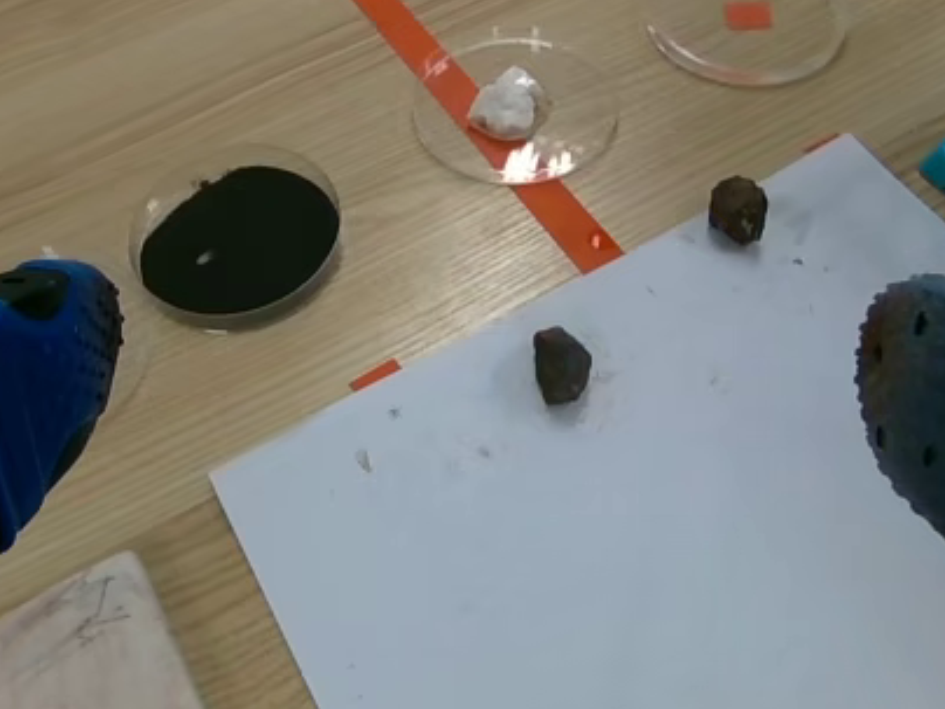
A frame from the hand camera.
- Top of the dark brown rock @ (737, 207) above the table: 1.9 cm
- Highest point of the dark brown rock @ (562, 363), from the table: 2.1 cm
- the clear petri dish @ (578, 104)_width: 9.2 cm
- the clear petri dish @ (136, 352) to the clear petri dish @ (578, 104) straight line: 22.0 cm
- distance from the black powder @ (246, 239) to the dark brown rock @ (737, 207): 19.6 cm
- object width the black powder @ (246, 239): 8.1 cm
